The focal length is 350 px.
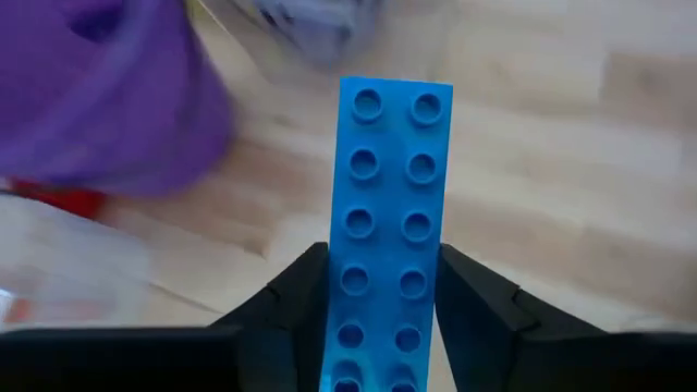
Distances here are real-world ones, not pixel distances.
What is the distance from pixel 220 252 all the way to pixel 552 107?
256 millimetres

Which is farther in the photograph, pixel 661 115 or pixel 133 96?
pixel 661 115

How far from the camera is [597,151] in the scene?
234mm

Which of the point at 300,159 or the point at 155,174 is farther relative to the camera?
the point at 300,159

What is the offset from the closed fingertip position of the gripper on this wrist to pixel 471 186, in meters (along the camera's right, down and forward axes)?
(0.072, -0.026, 0.131)

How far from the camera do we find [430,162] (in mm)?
96

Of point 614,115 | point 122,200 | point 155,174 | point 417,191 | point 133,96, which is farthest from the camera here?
point 122,200

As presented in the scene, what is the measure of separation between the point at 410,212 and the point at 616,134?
0.22m

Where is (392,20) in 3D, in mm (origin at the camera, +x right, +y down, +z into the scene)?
(35, -143, 284)

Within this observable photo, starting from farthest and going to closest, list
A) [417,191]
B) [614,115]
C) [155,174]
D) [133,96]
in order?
[614,115] → [155,174] → [133,96] → [417,191]

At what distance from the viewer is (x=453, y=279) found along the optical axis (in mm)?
85

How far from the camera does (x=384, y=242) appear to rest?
9.7 centimetres

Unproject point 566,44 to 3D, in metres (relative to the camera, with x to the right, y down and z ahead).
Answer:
(0.160, -0.112, 0.257)

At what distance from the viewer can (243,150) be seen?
0.27 m

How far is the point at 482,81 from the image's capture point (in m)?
0.26

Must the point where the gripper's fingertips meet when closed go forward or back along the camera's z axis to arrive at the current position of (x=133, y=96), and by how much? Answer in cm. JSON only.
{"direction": "forward", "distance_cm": 4.3}

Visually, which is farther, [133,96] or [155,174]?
[155,174]

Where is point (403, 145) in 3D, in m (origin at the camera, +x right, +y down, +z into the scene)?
(0.015, -0.014, 0.096)

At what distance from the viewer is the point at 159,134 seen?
0.18m

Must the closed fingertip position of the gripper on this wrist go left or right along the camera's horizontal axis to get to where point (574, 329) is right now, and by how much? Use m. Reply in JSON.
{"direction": "right", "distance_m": 0.027}

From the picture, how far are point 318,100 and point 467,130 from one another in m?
0.11

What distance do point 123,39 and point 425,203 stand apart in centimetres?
13.5

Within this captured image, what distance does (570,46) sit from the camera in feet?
0.84

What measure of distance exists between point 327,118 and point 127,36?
14.8 cm

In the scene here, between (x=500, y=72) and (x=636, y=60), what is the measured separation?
3.60 inches

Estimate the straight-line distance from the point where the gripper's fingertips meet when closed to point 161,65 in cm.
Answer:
13.1

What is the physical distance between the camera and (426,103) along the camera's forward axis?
9.8cm
